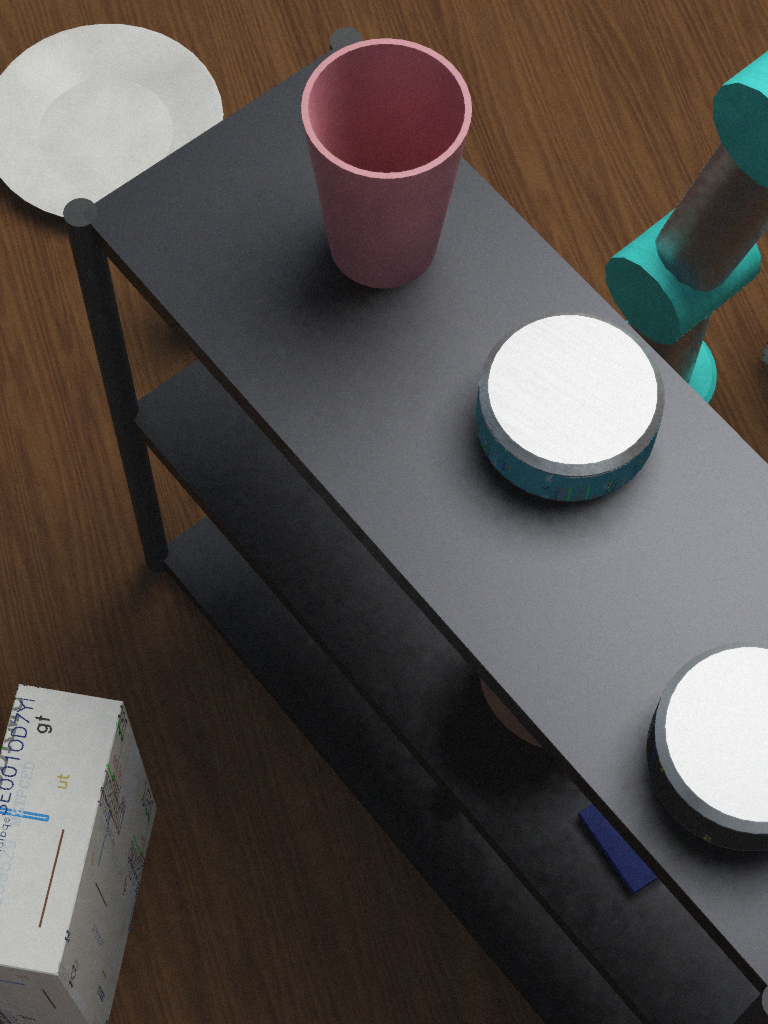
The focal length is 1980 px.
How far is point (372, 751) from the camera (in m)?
1.300
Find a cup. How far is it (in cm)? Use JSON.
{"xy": [385, 132], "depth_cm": 94.1}
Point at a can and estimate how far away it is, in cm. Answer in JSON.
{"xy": [569, 406], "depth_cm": 89.9}
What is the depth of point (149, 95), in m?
1.534
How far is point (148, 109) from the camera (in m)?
1.528
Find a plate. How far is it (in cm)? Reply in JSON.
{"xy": [98, 111], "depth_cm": 152.7}
